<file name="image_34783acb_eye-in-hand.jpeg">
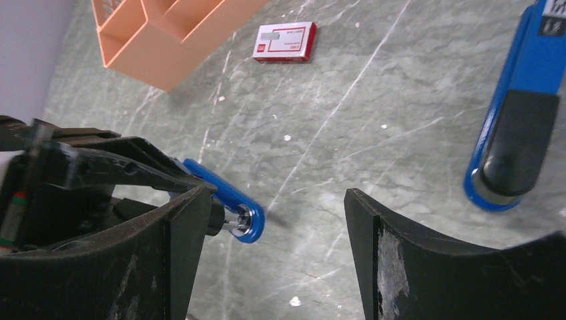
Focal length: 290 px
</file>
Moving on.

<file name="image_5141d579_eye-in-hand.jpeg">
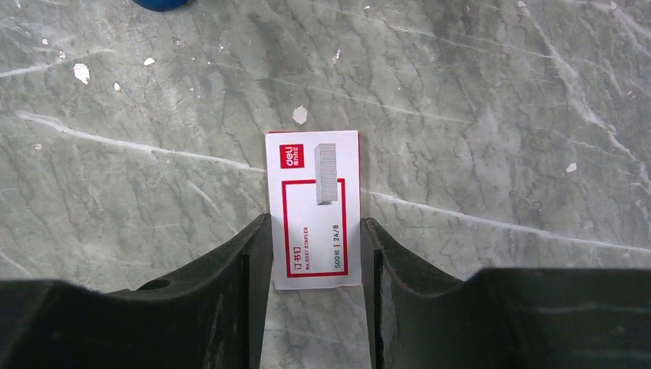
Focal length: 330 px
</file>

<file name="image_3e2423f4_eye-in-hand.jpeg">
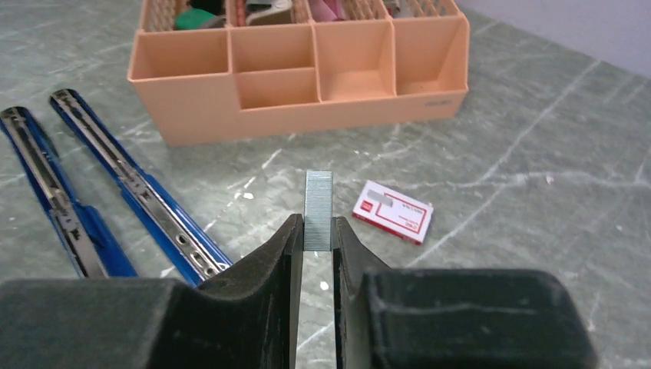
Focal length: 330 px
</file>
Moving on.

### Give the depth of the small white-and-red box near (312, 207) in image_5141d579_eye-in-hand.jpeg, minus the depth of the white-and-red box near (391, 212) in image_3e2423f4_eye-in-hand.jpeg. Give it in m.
-0.168 metres.

